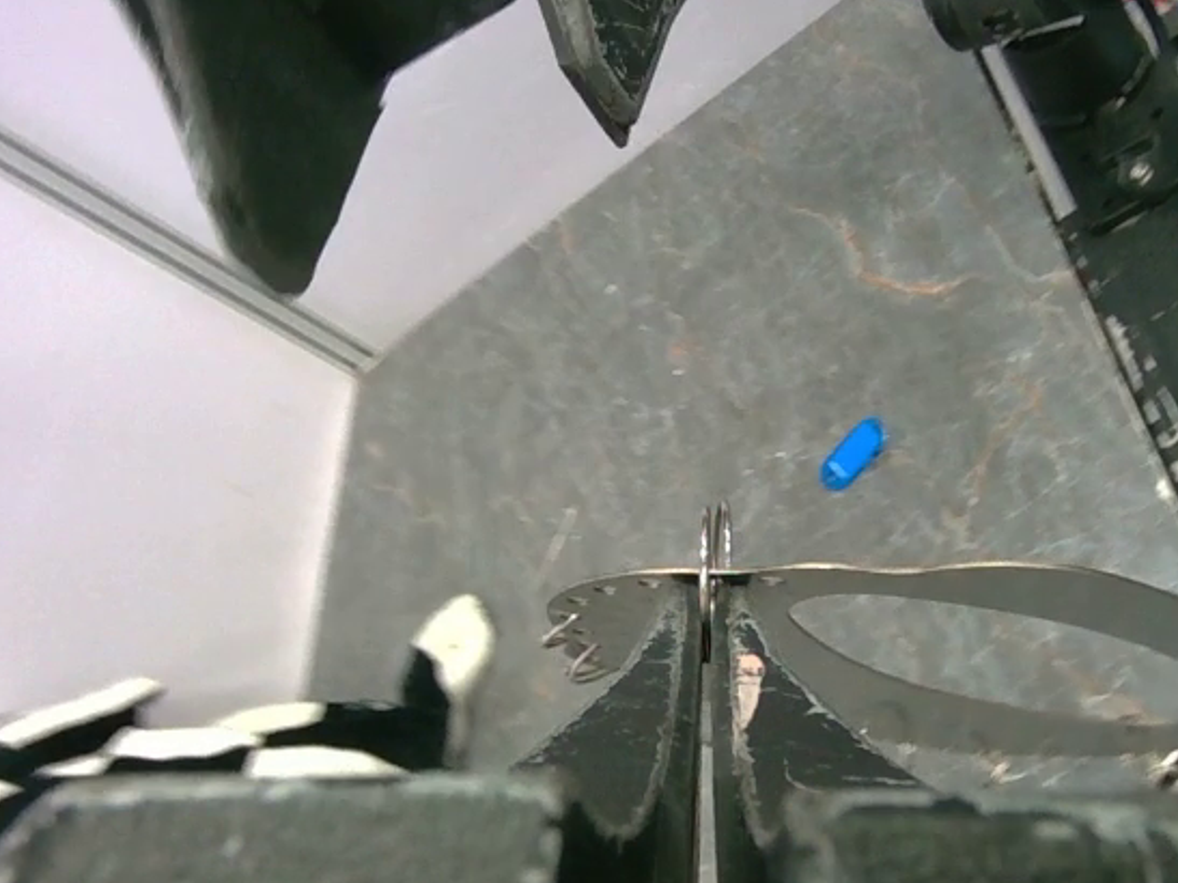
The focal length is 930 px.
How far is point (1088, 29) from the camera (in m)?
0.463
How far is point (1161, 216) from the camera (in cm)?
47.2
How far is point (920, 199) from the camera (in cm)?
58.8
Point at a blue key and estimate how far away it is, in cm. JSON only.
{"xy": [862, 444], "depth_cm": 52.6}
